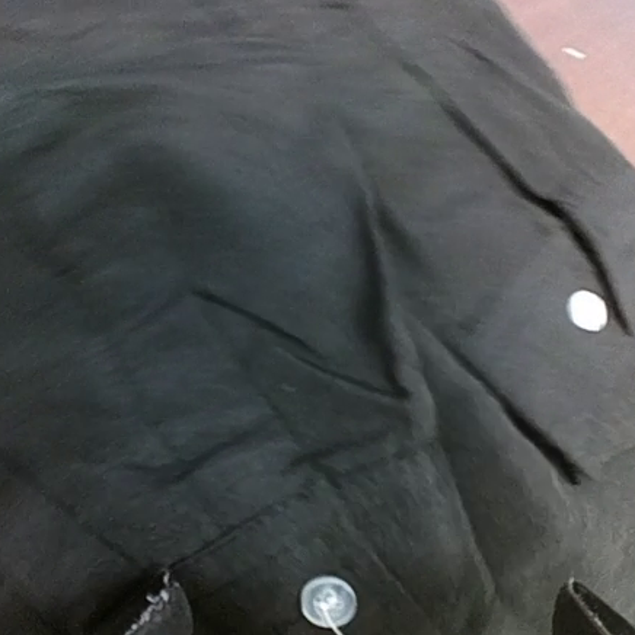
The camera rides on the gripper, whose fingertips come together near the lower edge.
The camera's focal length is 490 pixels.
how far ahead along the gripper direction is the white button at (x=589, y=313)
[A] 36 millimeters [B] 77 millimeters
B

The black cloth at (x=239, y=262): how far in front of the fingers, along the direction the hand points?
[A] 79 millimeters [B] 27 millimeters [C] 46 millimeters
C

Up or down from the gripper's aim in the wrist cam: how far to the white button at (x=589, y=313)?
[A] down 40 millimeters [B] up 40 millimeters
B

gripper has to go left to reach the black cloth at (x=239, y=262)?
[A] No [B] Yes
B

Which way should I jog the tool to line it up with the white button at (x=589, y=313), left or right?
[A] left [B] right
B

how far up or down should you move the gripper, in its own frame, to line up on the black cloth at (x=239, y=262)?
[A] down 62 millimeters [B] up 62 millimeters
B

